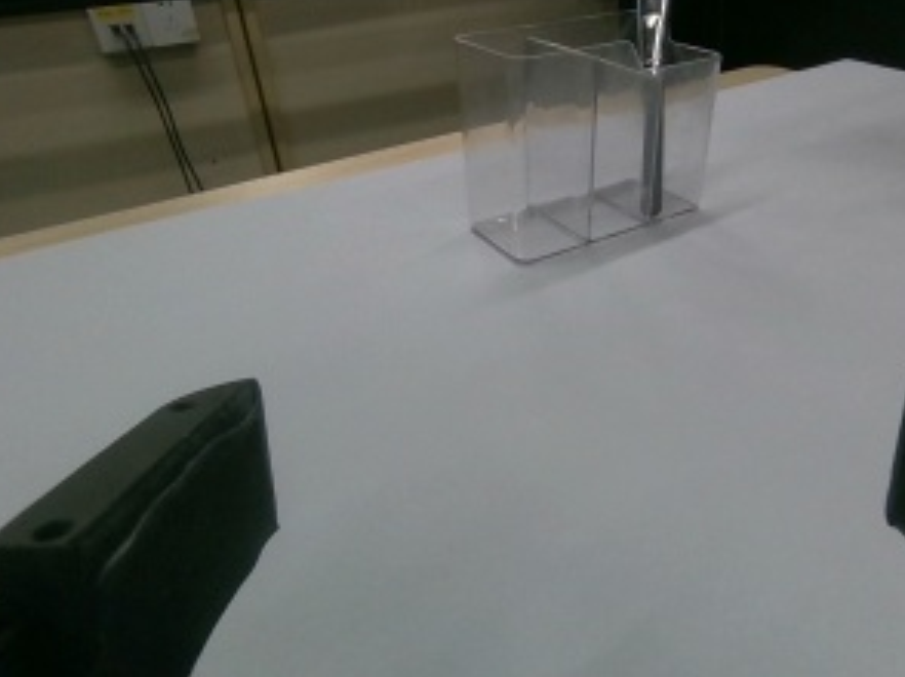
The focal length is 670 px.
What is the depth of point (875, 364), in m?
0.269
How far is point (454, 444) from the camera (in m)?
0.239
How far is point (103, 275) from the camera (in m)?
0.347
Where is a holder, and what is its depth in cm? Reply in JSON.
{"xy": [555, 143], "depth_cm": 31.2}
